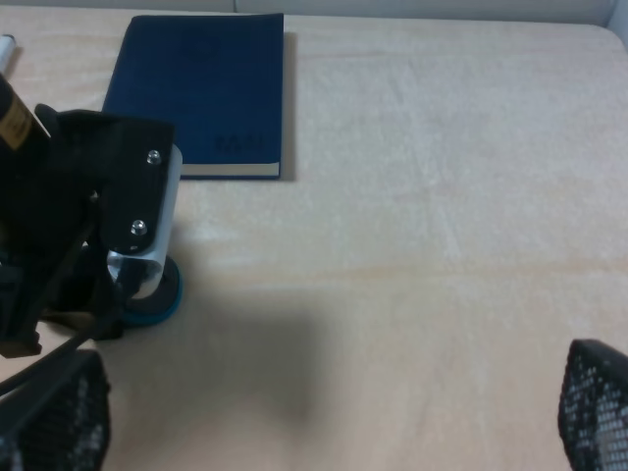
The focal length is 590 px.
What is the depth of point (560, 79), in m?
0.59
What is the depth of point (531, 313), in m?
0.42
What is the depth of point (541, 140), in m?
0.53
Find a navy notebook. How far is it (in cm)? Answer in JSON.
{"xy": [203, 74], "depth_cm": 54.8}
